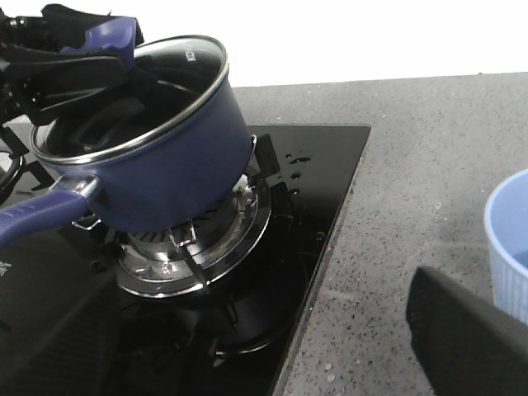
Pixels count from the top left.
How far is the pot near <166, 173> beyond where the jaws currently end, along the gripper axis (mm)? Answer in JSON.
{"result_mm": 163}

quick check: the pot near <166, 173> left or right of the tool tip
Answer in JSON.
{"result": "left"}

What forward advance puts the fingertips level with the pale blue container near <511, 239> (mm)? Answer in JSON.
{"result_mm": 111}

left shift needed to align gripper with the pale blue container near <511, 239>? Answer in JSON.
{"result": false}

